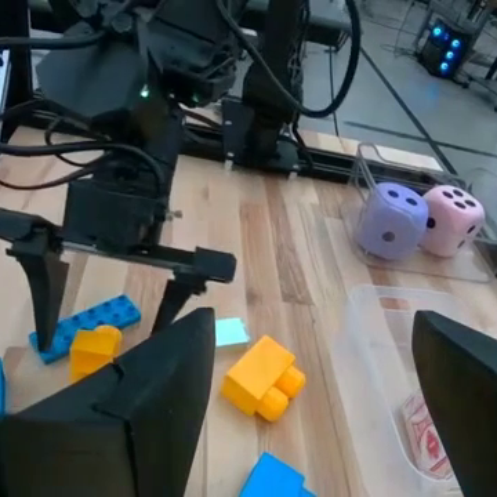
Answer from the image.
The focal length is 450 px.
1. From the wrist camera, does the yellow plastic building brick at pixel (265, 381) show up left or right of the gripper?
Left
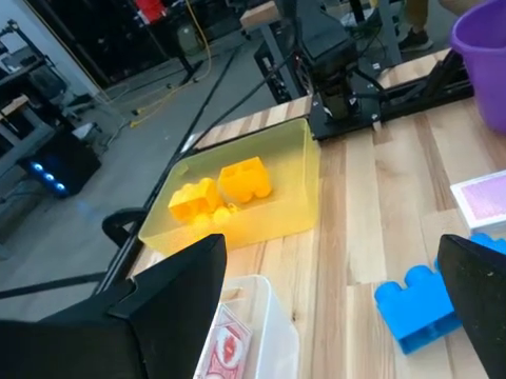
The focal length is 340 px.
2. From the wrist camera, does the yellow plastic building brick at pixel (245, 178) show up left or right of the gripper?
Left
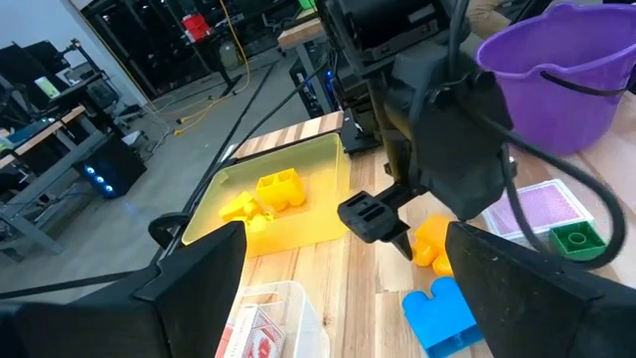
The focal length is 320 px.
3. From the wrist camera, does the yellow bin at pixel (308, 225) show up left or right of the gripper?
Left
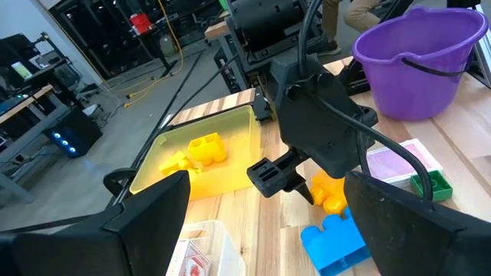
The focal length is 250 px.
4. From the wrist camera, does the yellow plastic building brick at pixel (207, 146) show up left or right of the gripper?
Left
